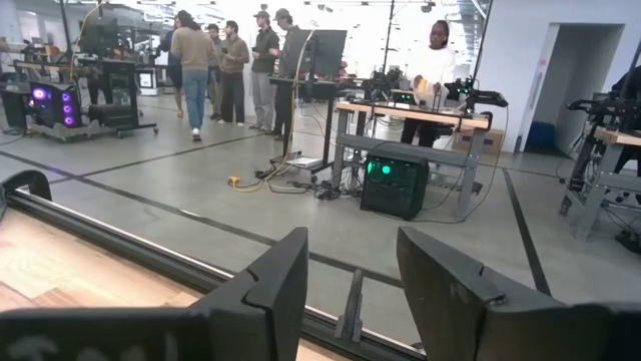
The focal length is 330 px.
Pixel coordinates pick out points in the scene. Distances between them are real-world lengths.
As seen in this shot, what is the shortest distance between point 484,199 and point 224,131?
11.743 feet

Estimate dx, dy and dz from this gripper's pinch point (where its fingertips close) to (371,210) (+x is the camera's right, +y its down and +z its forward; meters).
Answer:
(0.396, 0.211, 2.554)

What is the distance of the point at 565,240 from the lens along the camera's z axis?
7.855 ft

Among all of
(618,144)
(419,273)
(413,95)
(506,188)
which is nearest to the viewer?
(419,273)

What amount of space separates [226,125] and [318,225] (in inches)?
134.25

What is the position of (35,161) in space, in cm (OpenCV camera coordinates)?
(-273.2, -19.0, 308.8)

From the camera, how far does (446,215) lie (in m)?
2.671

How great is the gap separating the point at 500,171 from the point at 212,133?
386.5 cm

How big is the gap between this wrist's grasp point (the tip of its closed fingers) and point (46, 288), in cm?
39.7

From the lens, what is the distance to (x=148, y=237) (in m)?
2.028

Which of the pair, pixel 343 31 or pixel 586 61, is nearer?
pixel 343 31

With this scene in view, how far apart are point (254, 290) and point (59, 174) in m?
3.577

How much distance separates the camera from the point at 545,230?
253.8 cm

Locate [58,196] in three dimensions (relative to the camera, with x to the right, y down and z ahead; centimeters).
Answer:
(-199.2, 10.8, 244.9)

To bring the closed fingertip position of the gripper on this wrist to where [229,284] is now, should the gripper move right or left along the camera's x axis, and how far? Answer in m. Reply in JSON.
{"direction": "left", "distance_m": 0.029}

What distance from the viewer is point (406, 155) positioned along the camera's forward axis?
2454 millimetres

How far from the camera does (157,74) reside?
491.6 cm

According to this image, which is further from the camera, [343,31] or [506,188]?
[506,188]

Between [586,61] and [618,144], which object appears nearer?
[618,144]

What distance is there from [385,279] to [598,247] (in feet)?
5.690

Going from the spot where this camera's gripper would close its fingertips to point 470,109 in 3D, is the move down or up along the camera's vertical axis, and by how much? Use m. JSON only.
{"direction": "up", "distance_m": 0.605}

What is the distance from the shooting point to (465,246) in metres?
2.205

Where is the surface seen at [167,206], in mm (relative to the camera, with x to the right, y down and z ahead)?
(-1160, 183, 2458)

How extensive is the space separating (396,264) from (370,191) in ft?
2.587

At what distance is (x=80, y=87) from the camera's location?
4067 millimetres

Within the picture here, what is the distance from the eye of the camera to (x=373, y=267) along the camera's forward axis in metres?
1.894

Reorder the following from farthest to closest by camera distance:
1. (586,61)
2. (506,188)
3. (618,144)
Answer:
(586,61) → (506,188) → (618,144)
